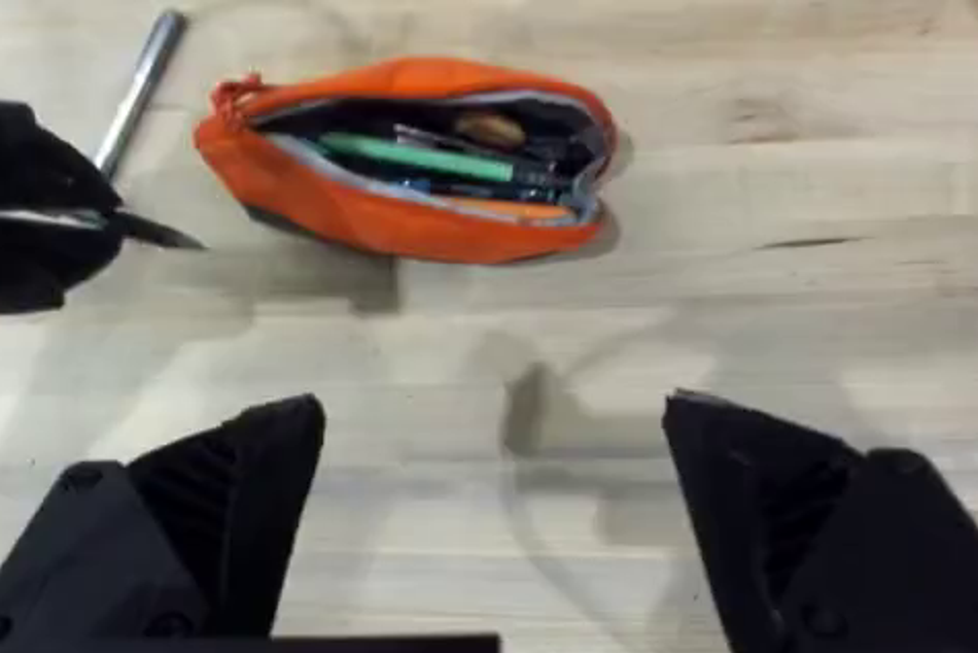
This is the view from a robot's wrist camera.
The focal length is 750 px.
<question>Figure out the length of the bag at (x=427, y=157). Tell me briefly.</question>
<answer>Looks like 8.4 inches.</answer>
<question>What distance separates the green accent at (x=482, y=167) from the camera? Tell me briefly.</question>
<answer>The green accent at (x=482, y=167) sits about 16.3 inches away.</answer>
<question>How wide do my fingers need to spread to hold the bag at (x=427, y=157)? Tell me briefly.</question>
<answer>Looks like 4.1 inches.</answer>
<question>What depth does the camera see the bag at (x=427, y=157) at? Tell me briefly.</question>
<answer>The depth is 16.5 inches.</answer>
